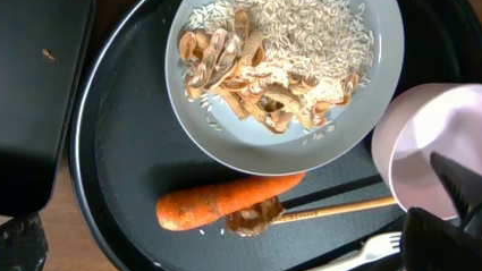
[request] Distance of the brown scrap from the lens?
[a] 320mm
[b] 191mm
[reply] [a]
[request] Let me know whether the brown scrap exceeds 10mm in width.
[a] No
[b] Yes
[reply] [b]
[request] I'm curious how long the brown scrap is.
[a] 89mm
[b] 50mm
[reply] [b]
